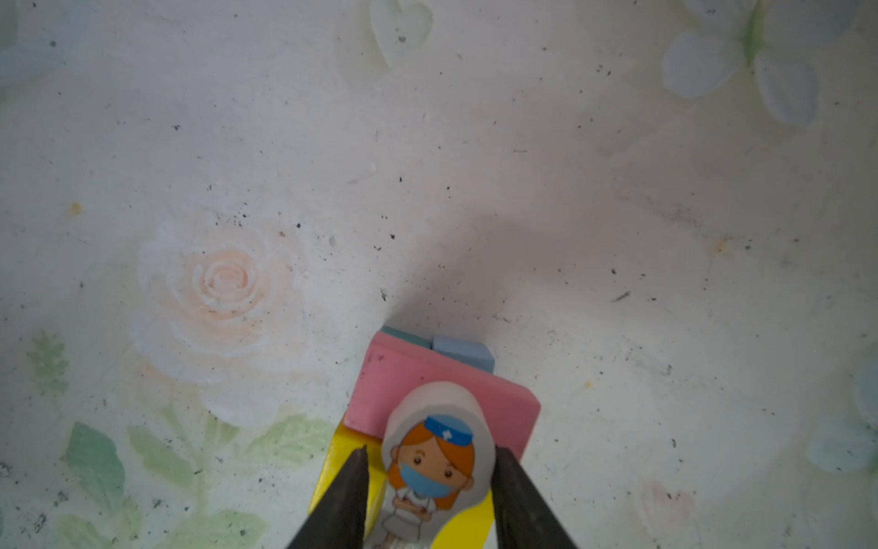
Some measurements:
range to the pink brick at pixel column 428, row 375 from gripper tips = 25 mm
